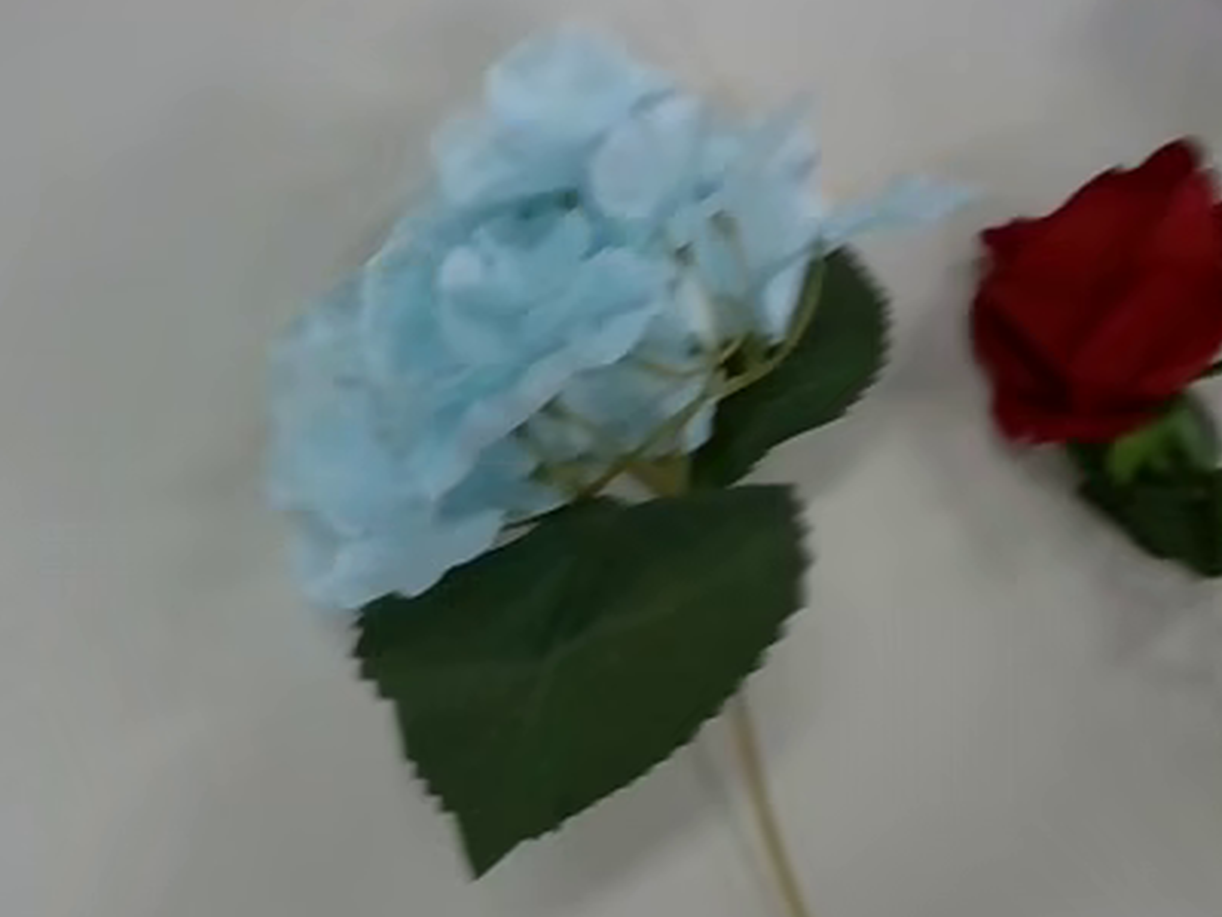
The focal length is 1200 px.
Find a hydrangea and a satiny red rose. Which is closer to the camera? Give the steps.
Hydrangea: pixel (578, 264), depth ~ 23.3 cm
Satiny red rose: pixel (1098, 313), depth ~ 32.1 cm
Comparison: 23.3 < 32.1
Answer: hydrangea
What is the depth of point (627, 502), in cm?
24.9
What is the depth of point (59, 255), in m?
0.280
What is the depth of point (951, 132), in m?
0.375
